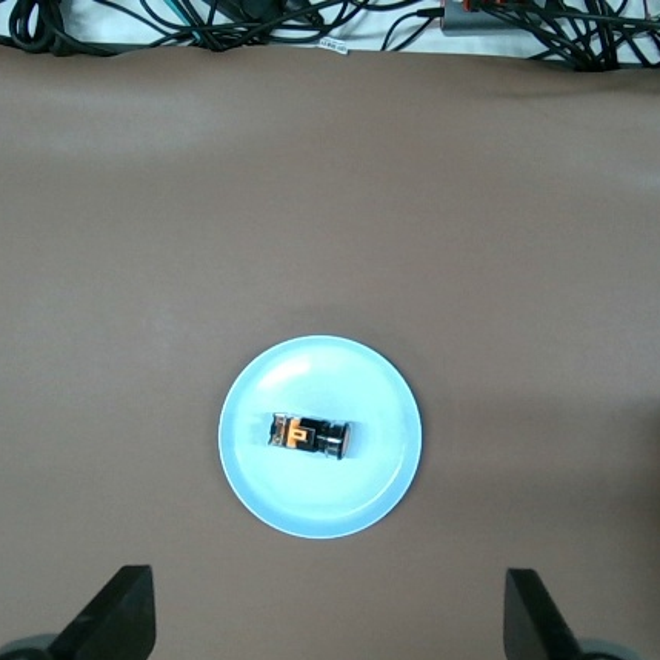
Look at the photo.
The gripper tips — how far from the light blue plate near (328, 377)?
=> About 39.8 cm.
